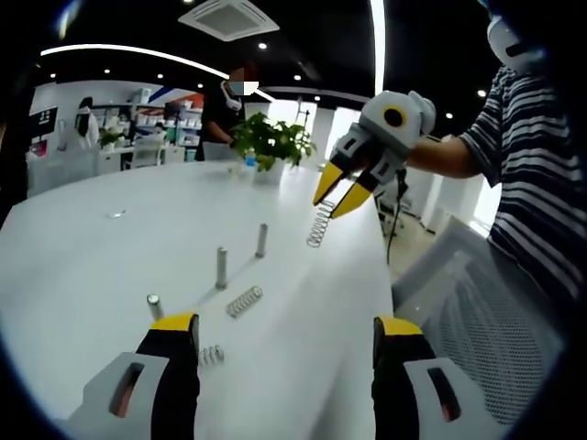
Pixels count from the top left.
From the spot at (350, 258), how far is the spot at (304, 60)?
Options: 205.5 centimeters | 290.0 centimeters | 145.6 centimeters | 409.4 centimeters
409.4 centimeters
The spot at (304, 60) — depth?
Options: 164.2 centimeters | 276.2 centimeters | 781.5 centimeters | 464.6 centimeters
276.2 centimeters
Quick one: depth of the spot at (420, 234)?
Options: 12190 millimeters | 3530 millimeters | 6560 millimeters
3530 millimeters
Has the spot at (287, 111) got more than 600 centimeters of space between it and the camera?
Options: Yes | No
No
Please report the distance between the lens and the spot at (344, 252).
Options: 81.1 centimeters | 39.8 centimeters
39.8 centimeters
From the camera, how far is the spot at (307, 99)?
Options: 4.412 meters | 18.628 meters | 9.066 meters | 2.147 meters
4.412 meters
